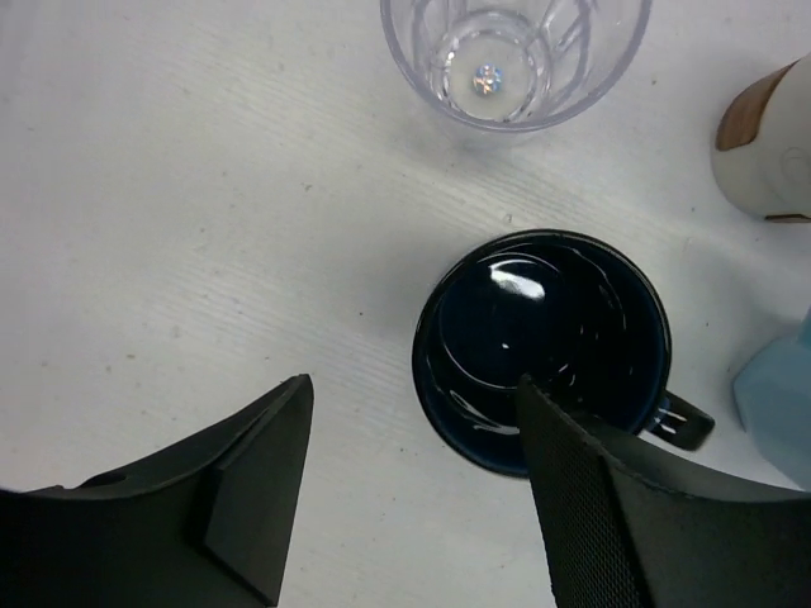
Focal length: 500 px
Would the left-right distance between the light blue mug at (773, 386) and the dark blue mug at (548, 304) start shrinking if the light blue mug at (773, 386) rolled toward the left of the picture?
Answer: yes
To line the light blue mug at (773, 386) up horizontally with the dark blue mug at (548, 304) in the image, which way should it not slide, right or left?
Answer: right
